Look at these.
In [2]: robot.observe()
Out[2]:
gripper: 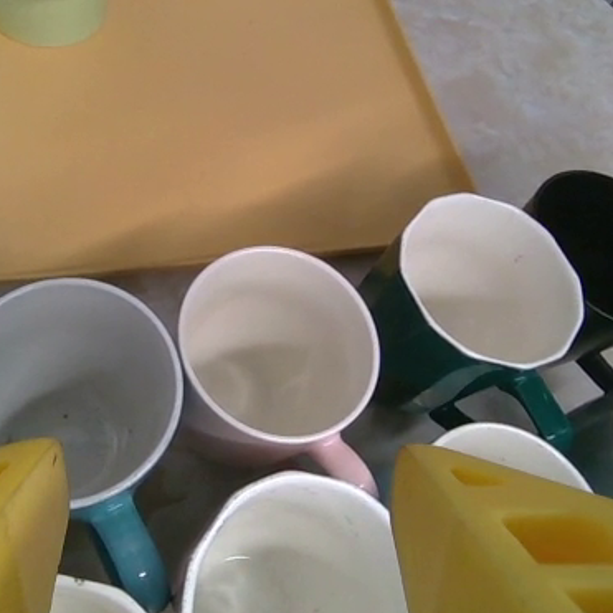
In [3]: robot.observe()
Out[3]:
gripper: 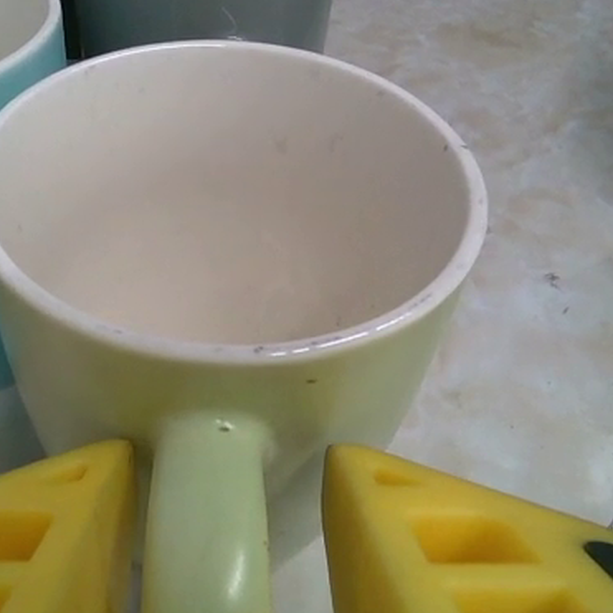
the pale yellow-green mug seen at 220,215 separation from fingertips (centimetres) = 7.1
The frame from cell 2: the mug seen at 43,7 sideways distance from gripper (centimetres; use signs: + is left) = 11.8
